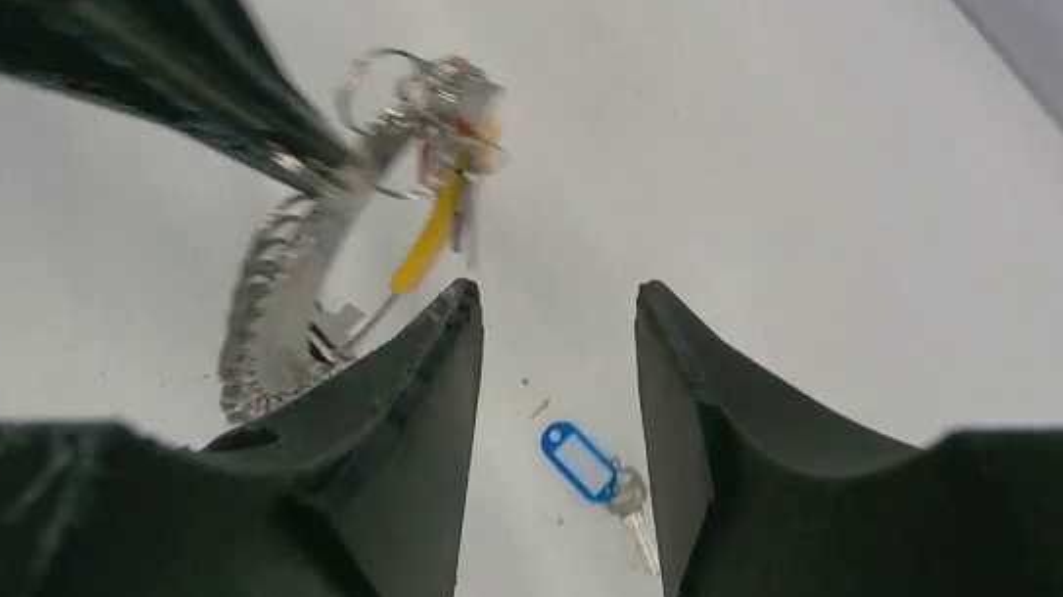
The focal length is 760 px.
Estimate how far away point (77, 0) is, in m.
0.13
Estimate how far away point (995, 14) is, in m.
0.62
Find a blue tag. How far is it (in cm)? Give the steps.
Pixel: (588, 468)
Edge pixels: (547, 427), (614, 493)
Size in pixels = √((614 - 547)² + (493 - 427)²) = 94 px
Physical size ≈ 4.8 cm
Depth = focal length × physical size / size in pixels = 760 × 4.8 / 94 = 38.8 cm
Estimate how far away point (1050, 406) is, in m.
0.48
